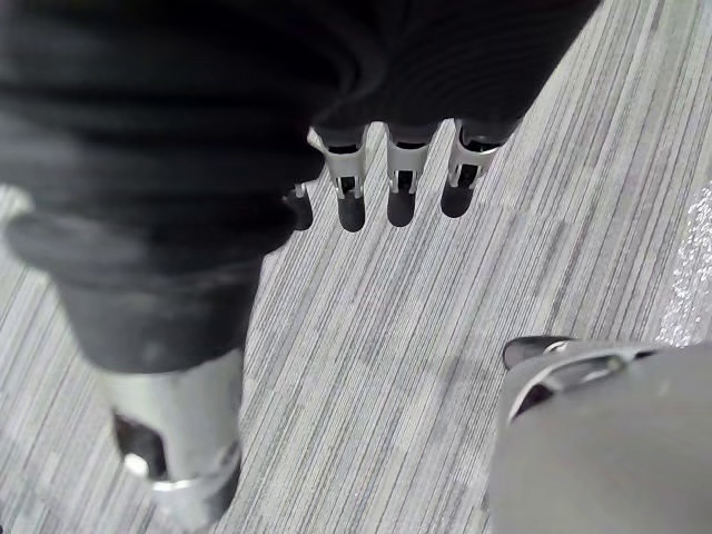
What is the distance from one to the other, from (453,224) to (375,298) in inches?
7.89

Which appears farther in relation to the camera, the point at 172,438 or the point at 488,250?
the point at 488,250

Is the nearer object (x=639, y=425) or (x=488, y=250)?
(x=639, y=425)

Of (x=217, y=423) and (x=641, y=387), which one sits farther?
(x=641, y=387)

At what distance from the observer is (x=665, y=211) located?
0.51 m

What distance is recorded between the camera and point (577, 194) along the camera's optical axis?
1.835 ft

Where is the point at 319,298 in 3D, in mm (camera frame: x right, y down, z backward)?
(-56, 38, -682)

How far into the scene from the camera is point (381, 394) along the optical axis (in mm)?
607

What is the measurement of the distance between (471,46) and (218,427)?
88 millimetres

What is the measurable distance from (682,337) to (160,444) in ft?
2.19

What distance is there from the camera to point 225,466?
2.70 inches

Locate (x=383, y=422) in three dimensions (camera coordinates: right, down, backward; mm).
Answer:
(64, 253, -597)

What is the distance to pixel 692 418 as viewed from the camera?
156 mm

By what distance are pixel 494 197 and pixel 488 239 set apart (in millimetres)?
79

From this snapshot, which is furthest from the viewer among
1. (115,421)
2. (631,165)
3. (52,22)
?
(631,165)

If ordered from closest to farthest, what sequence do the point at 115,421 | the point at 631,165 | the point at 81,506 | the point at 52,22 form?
1. the point at 52,22
2. the point at 115,421
3. the point at 631,165
4. the point at 81,506

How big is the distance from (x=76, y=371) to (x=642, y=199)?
1269mm

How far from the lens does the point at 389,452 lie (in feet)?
1.92

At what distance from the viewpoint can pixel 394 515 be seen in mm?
563

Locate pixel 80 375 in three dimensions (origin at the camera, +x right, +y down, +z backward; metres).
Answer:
(-0.683, 0.245, -0.855)

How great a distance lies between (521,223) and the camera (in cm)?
58.1

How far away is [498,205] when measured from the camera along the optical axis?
599 millimetres

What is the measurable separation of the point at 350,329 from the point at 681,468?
1.717 feet
